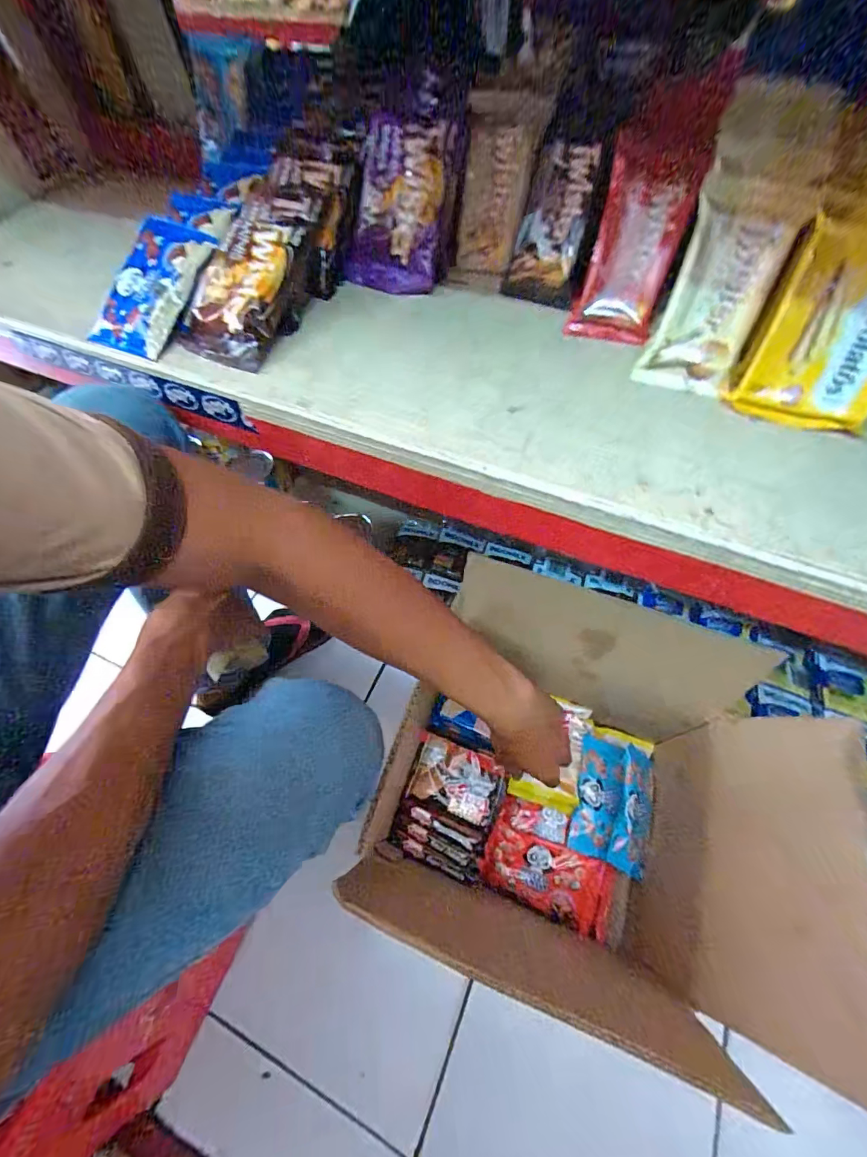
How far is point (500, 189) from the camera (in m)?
0.416
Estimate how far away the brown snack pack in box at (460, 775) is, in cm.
61.0
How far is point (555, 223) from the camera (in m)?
0.392
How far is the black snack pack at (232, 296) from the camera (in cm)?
42.0
